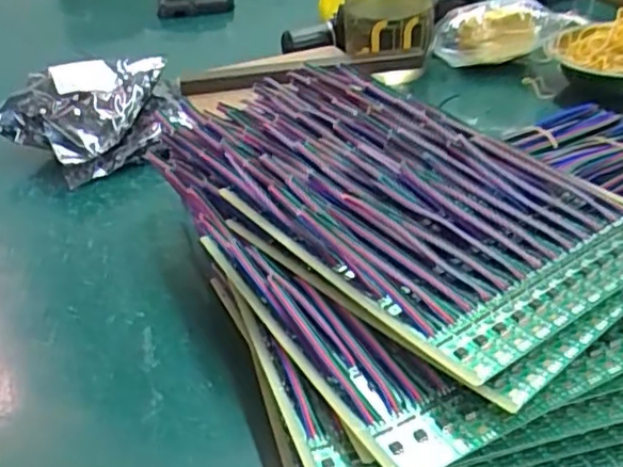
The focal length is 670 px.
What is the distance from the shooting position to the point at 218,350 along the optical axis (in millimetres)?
390

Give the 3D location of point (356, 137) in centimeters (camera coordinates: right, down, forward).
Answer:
(2.7, -5.9, 42.0)

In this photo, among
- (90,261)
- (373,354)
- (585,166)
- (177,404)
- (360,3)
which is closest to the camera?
(373,354)

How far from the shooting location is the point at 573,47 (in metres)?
0.661

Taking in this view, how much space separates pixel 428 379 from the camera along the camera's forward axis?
0.988ft

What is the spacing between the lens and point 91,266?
454mm

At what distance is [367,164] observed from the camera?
39.2cm

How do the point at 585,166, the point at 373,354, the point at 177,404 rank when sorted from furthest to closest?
the point at 585,166, the point at 177,404, the point at 373,354

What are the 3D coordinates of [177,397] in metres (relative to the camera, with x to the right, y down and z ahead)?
(-0.073, 0.089, 0.358)

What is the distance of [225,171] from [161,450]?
16.2cm

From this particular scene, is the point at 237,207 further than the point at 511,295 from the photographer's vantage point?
Yes

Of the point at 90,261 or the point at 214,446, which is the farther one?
the point at 90,261

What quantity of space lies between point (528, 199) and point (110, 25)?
916mm

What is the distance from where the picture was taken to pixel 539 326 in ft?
0.985

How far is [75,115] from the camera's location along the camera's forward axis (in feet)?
1.825

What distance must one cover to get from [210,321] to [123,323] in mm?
54

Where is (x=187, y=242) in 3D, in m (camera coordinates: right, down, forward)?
(-0.091, 0.007, 0.483)

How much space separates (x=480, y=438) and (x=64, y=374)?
23.0 centimetres

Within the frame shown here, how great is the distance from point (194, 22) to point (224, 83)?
0.318m

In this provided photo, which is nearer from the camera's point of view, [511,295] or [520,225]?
[511,295]

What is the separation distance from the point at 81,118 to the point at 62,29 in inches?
28.98

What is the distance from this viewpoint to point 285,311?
33.4 centimetres

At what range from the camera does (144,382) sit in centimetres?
36.8
